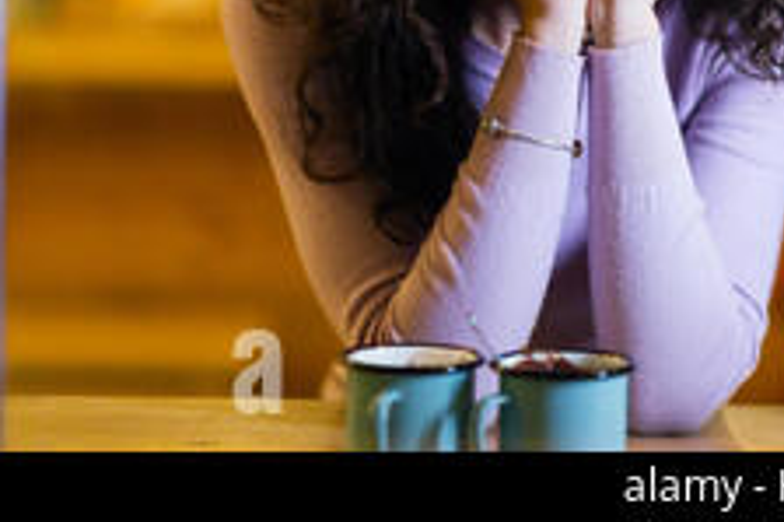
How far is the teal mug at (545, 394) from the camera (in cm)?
345.1
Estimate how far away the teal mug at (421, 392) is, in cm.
344.1
